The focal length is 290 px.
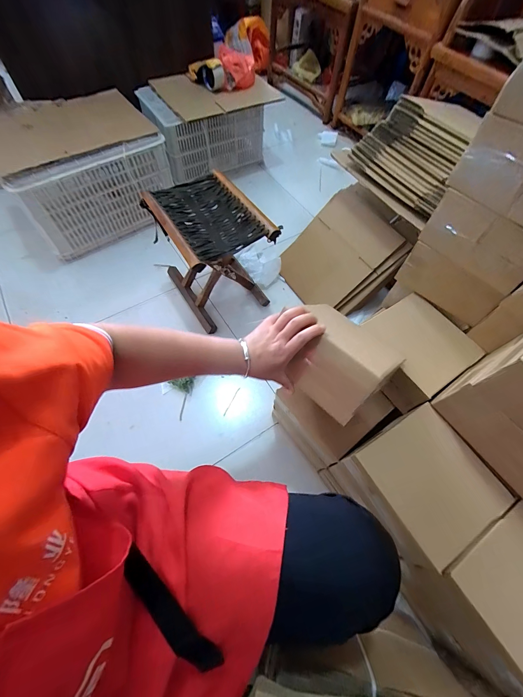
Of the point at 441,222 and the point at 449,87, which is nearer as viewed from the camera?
the point at 441,222

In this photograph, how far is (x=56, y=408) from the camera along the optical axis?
0.214 meters

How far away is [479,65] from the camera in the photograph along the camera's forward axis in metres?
1.024

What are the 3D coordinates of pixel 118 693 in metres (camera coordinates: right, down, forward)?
(-0.145, 0.349, 0.293)

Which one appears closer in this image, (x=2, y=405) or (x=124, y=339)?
(x=2, y=405)

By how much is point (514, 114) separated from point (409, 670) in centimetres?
89.2

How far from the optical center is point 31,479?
176 mm

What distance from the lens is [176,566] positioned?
0.335 meters

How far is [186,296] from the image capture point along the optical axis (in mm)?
1010

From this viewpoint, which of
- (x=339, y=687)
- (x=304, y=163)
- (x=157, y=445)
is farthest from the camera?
(x=304, y=163)

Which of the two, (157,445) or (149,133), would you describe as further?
(149,133)

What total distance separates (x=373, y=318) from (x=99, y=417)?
78.3 centimetres

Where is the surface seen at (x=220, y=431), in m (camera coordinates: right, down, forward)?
(-0.116, 0.237, 0.820)

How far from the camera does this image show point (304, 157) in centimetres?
146.7

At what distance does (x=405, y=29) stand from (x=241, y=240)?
1215mm

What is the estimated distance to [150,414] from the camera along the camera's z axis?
0.835m

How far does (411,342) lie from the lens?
614mm

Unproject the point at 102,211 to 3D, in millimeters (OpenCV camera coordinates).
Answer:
(-569, -492, 1036)

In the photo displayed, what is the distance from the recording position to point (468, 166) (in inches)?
19.05

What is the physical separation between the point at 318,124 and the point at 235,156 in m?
0.665

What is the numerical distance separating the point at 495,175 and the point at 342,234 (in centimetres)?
54.5

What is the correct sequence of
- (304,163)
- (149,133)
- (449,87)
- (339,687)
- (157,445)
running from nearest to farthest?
1. (339,687)
2. (157,445)
3. (149,133)
4. (449,87)
5. (304,163)

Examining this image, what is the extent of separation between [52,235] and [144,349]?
92.8cm
